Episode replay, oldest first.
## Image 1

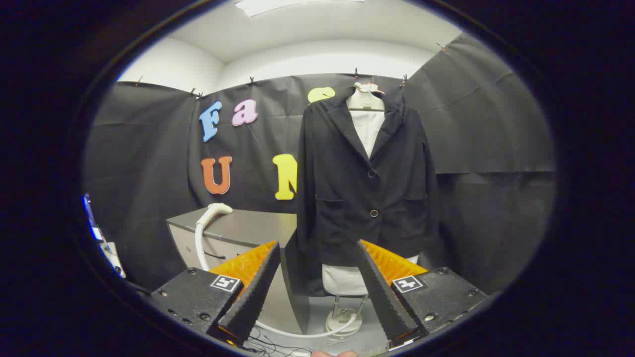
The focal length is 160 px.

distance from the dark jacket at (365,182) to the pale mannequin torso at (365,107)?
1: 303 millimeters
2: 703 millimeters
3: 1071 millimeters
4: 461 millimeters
1
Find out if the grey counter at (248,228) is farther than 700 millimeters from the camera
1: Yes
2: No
2
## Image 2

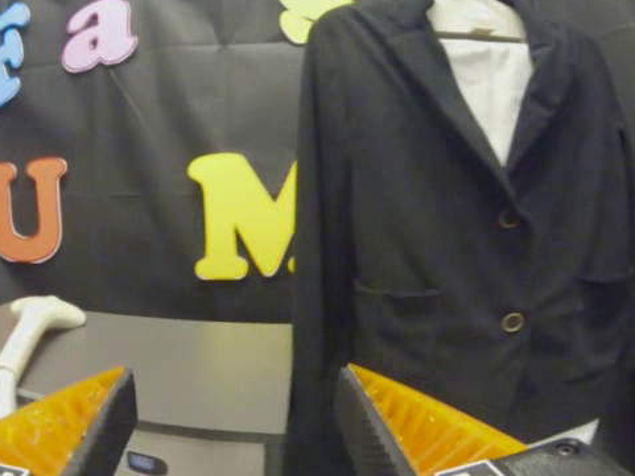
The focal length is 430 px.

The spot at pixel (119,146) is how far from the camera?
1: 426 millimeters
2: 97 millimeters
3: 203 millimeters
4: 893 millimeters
4
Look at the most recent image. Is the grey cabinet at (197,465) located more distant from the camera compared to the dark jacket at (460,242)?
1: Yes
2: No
2
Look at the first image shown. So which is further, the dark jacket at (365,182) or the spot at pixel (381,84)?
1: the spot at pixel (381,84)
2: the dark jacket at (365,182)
1
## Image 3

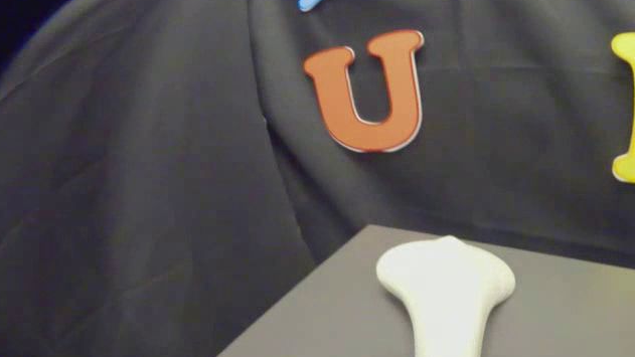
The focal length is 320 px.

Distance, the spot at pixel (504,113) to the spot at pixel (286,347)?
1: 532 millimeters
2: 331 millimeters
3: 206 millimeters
1
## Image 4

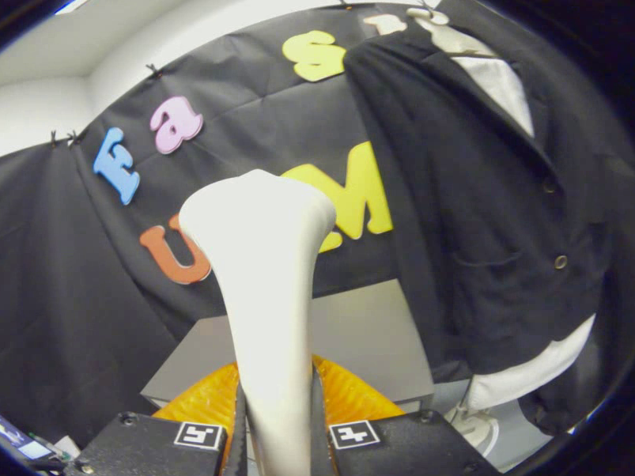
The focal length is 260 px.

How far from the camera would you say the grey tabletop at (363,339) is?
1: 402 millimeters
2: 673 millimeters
1
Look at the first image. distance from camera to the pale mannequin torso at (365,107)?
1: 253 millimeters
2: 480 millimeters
2
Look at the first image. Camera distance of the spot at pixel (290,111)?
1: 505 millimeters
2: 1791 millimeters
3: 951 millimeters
3
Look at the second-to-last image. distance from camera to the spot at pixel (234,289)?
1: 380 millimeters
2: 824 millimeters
2
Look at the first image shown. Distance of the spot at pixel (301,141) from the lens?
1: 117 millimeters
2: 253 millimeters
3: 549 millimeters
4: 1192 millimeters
3
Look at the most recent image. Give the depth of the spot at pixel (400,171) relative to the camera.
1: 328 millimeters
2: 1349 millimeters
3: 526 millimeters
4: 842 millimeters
1
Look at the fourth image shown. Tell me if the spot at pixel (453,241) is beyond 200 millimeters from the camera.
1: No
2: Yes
2
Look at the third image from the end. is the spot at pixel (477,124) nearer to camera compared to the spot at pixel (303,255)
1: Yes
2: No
1
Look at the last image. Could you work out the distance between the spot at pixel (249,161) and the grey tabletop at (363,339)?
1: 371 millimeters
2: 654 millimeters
2
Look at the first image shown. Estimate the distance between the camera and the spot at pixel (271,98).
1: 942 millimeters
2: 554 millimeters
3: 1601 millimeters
1
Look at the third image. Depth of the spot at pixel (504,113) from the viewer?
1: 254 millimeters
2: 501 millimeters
2
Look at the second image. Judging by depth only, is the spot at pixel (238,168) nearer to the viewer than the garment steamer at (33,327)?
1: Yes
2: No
2
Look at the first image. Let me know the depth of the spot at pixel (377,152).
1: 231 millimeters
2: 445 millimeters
2
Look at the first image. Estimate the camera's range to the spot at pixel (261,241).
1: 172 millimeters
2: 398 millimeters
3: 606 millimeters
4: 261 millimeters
2
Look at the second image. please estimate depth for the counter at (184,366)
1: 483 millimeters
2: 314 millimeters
1
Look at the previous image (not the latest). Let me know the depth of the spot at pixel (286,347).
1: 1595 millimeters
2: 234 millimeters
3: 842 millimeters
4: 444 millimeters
2
